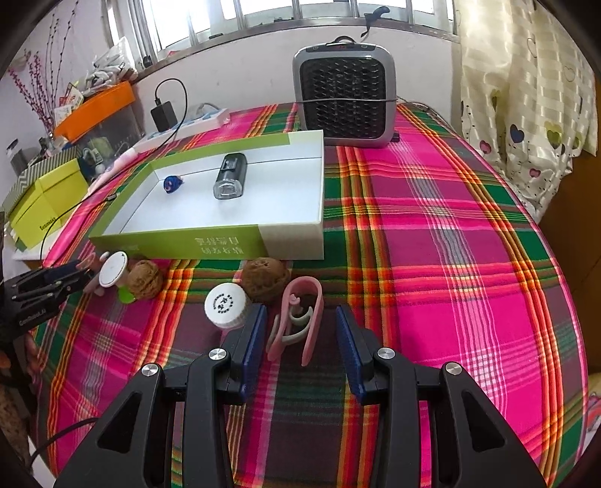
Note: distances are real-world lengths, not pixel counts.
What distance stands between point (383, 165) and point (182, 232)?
205 mm

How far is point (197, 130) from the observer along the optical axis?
0.399 meters

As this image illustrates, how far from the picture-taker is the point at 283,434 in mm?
91

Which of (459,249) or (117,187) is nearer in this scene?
(459,249)

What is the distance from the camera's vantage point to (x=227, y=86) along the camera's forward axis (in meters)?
0.476

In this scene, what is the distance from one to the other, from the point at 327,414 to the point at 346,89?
281mm

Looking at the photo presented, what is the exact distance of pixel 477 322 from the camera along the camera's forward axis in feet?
0.360

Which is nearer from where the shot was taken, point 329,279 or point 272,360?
point 272,360

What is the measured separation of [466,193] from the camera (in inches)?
7.38

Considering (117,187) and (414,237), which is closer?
(414,237)

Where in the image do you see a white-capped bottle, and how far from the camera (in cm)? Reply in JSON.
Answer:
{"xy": [225, 306], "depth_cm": 12.4}

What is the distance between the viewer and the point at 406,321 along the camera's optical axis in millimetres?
122

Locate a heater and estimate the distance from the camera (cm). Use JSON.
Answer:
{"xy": [344, 94], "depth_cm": 20.4}

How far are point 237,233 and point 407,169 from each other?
0.623 feet

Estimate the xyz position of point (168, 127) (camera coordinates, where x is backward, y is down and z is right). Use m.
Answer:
(-0.412, -0.286, -0.300)

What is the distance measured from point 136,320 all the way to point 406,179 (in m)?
0.277

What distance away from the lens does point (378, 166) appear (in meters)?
0.224

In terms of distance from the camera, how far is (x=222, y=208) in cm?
21.3

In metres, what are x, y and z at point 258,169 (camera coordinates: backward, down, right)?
(-0.248, -0.093, -0.046)
